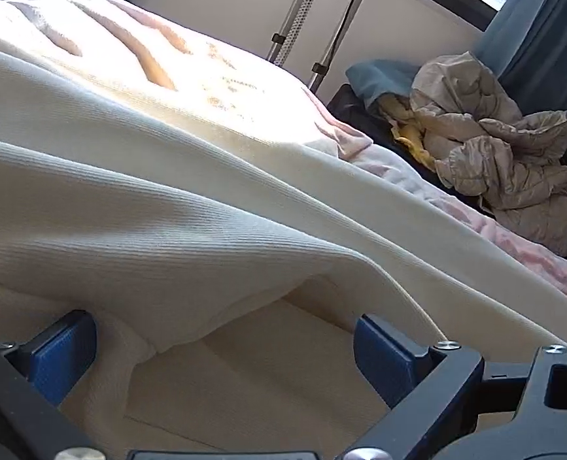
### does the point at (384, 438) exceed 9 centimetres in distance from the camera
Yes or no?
No.

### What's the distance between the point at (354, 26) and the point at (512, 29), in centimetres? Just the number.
53.0

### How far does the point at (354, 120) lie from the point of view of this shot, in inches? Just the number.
48.3

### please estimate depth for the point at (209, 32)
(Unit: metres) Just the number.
1.559

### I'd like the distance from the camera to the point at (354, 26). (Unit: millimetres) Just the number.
1513

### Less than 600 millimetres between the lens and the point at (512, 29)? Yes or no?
No.

